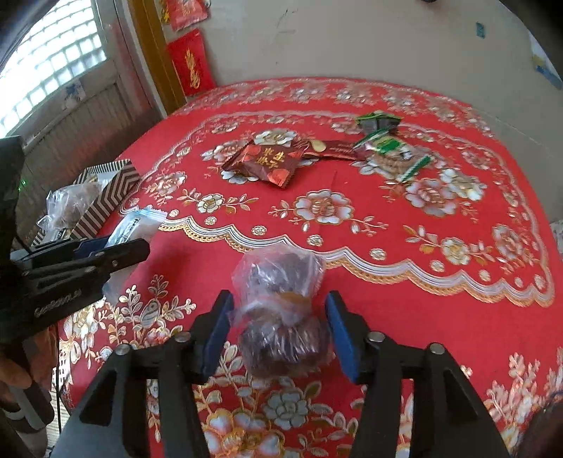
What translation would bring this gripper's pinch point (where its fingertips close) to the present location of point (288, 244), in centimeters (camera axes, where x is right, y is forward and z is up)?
(0.6, 3.9, 3.2)

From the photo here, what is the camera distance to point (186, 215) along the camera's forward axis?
207 mm

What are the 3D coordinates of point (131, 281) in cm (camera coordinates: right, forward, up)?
(-14.0, 16.9, -4.2)

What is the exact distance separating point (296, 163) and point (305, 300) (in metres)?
0.149

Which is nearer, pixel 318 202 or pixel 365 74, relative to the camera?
pixel 318 202

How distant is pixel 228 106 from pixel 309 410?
20.10 inches

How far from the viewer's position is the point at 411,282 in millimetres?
131

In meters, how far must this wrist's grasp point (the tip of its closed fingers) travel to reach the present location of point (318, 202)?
0.096

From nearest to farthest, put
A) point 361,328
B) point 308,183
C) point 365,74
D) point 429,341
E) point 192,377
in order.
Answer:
point 192,377
point 361,328
point 429,341
point 308,183
point 365,74

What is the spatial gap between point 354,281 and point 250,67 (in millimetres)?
700

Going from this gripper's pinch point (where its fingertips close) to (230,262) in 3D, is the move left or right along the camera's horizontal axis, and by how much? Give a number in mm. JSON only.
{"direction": "left", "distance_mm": 39}

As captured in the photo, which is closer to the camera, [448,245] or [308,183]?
[448,245]

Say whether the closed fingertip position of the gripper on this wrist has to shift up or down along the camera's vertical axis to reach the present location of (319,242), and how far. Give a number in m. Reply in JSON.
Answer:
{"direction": "up", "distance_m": 0.033}

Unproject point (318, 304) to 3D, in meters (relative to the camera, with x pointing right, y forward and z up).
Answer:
(0.026, 0.135, -0.043)

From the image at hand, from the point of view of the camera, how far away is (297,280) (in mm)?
108

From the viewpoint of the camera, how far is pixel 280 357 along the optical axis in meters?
0.088

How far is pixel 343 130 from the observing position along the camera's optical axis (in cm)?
26.5

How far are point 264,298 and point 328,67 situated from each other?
64.1 centimetres

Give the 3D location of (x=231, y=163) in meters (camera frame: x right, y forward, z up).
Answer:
(-0.053, 0.228, 0.082)

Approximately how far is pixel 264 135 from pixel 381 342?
0.291 m

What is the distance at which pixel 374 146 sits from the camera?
0.196m

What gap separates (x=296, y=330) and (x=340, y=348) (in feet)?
0.072

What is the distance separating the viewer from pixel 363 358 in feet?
0.216

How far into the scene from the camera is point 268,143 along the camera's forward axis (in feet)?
0.877

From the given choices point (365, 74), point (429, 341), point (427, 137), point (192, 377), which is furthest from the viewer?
point (365, 74)

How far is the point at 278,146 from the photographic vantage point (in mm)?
217

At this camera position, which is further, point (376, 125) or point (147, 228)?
point (376, 125)
